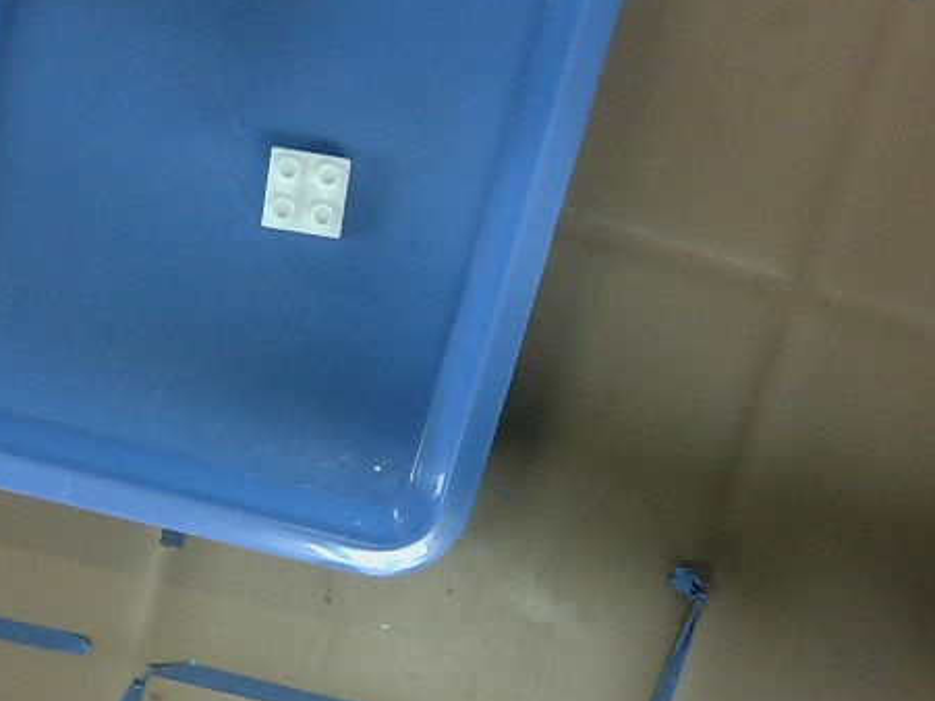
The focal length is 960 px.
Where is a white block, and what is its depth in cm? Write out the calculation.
Position in the image: (307, 181)
Opposite edges: (300, 231), (312, 151)
Span in pixels = sqrt((312 - 300)^2 + (231 - 151)^2) = 81 px
Actual span: about 3.2 cm
Depth = focal length * actual span / span in pixels = 960 * 3.2 / 81 = 37.9 cm
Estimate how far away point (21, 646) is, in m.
0.433
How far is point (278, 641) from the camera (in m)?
0.440
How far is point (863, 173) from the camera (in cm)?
42.1
